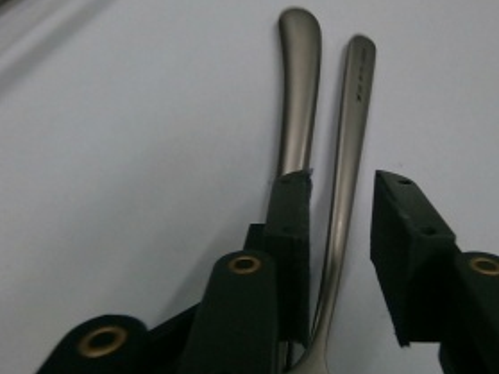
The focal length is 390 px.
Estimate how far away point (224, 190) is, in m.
0.137
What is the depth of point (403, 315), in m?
0.077
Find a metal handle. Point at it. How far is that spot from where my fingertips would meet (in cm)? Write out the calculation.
Where the fingertips would meet: pixel (340, 205), depth ≈ 11.4 cm
Metal handle: pixel (297, 24), depth ≈ 16.8 cm
Ahead = object depth − fingertip depth = 16.8 − 11.4 = 5.4 cm
Right of the fingertips ≈ -1.4 cm
Down from the fingertips ≈ -7.5 cm
Total distance = √(ahead² + right² + down²) = √(5.4² + (-1.4)² + (-7.5)²) = 9.3 cm
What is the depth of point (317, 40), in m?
0.167
